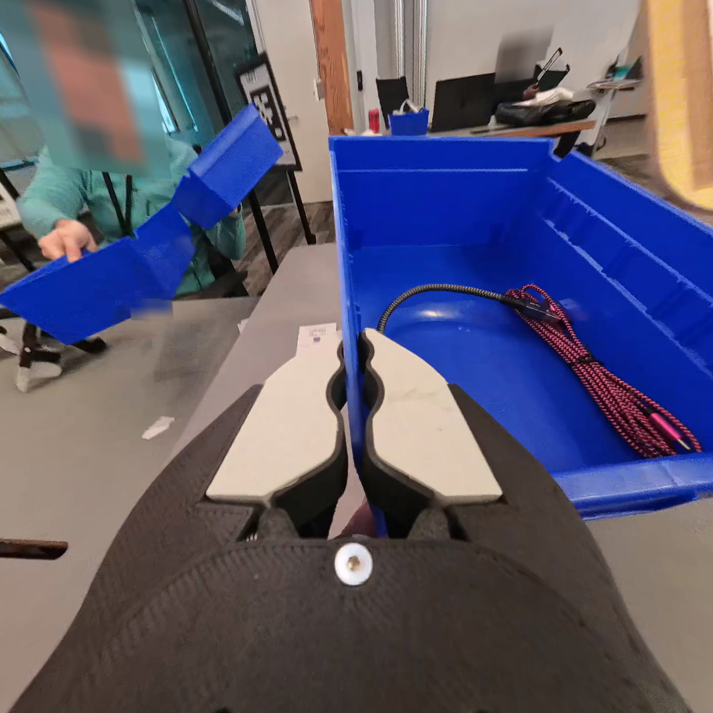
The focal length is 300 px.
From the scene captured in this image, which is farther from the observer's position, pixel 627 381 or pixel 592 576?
pixel 627 381

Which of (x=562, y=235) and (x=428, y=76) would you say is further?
(x=428, y=76)

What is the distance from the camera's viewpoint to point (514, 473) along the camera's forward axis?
6.7cm

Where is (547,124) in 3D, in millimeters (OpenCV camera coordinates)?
(893, -1084, 1400)

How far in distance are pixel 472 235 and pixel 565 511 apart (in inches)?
12.92

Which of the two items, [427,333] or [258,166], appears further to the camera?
[258,166]

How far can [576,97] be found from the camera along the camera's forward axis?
345.1 cm

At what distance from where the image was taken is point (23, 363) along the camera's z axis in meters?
0.58

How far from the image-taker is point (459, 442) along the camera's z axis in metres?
0.07

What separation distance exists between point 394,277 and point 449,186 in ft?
0.34

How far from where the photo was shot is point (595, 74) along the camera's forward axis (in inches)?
132.00

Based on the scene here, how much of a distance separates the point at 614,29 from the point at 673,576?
5.26 meters

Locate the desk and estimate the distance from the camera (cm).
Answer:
(96,443), 48.0 cm

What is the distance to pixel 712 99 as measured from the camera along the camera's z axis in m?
0.23

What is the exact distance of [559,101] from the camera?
1414 millimetres

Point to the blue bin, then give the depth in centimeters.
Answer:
(443, 216), 31.3 centimeters

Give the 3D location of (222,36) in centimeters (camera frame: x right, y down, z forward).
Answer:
(-151.5, -362.6, 338.6)

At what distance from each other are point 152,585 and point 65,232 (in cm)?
80.4

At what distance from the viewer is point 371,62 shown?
9.787ft

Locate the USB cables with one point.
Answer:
(602, 370)
